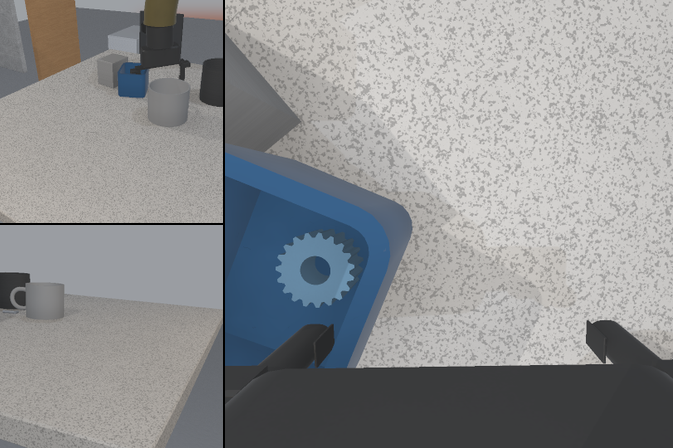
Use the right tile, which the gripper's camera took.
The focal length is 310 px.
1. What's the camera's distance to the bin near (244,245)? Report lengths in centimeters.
14.3
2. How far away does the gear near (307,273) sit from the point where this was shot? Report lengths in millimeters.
135
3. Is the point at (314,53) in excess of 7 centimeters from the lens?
Yes.
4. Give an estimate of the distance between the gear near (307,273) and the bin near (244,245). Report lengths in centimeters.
3.4
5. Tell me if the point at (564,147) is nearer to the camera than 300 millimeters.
Yes.
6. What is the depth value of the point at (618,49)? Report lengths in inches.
5.6
